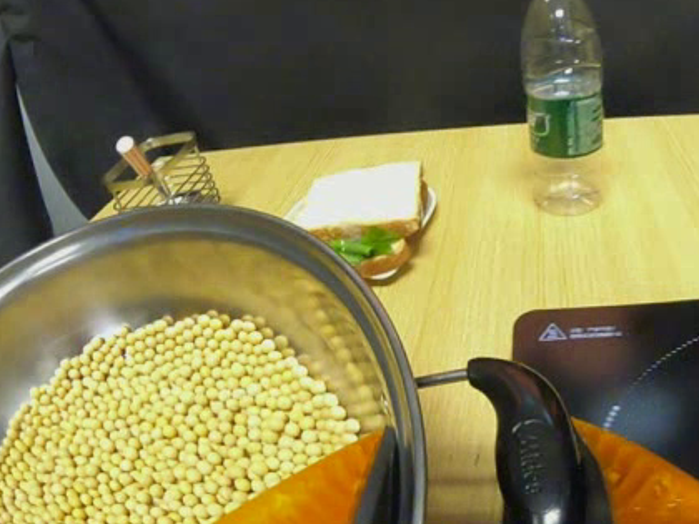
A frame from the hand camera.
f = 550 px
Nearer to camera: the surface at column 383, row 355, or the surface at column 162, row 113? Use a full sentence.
Of the two, the surface at column 383, row 355 and the surface at column 162, row 113, the one nearest the camera is the surface at column 383, row 355.

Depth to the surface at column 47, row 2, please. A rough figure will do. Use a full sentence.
The distance between the lens and the surface at column 47, row 2 is 56 cm.

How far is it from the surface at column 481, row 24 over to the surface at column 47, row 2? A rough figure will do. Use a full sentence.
Measured in 3D, the distance from the surface at column 481, row 24 to the surface at column 47, row 2 is 59 cm.

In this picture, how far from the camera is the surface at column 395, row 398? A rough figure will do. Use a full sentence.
Relative to the camera, the surface at column 395, row 398 sits at a depth of 15 cm.

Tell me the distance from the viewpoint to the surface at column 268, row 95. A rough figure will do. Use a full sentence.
The distance from the camera to the surface at column 268, row 95 is 63 cm.

